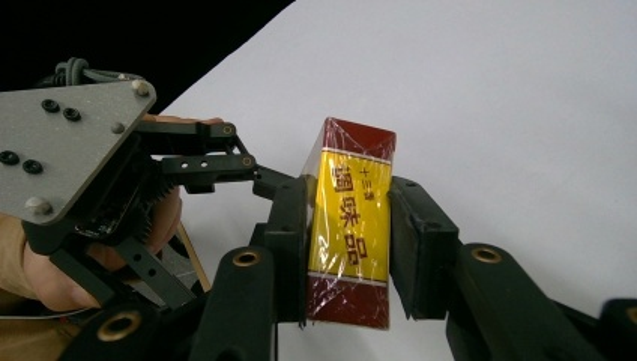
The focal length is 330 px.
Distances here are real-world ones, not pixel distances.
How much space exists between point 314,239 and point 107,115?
0.09m

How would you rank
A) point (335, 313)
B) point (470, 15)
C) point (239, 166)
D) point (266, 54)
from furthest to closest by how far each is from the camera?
point (266, 54) > point (470, 15) > point (239, 166) > point (335, 313)

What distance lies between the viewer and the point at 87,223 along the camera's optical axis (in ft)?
0.49

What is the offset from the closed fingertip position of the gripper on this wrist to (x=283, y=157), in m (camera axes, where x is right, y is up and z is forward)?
(-0.045, 0.030, 0.227)

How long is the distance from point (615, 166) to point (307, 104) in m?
0.27

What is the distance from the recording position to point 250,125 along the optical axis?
0.39m

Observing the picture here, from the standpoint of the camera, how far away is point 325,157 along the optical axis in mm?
101

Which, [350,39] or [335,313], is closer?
[335,313]

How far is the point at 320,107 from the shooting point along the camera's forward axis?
35.6 cm

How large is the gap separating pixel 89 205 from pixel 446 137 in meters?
0.25

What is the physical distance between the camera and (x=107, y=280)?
149 millimetres

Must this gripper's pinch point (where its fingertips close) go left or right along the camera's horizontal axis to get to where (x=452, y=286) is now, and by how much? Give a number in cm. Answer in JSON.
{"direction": "right", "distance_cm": 2.2}

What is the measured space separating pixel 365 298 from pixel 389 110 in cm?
25.4

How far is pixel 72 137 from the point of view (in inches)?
4.42

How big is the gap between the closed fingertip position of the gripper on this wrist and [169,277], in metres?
0.10

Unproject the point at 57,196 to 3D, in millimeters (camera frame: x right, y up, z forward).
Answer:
(-87, -5, 108)

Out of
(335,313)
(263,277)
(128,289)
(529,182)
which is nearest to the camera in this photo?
(263,277)

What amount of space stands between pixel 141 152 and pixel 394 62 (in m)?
0.27

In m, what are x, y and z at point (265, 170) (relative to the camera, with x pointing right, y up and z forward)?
(-0.030, 0.005, 0.184)

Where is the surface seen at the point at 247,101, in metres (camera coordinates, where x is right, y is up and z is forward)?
(-0.091, 0.101, 0.418)

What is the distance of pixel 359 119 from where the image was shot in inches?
12.73

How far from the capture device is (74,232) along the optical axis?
0.488 ft

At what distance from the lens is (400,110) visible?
12.14 inches

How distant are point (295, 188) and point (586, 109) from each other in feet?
0.82

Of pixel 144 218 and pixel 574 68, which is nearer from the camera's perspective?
pixel 144 218

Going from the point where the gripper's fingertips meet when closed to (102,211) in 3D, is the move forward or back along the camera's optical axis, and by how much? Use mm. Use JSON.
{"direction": "forward", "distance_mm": 40}

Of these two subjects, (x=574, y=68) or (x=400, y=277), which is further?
(x=574, y=68)
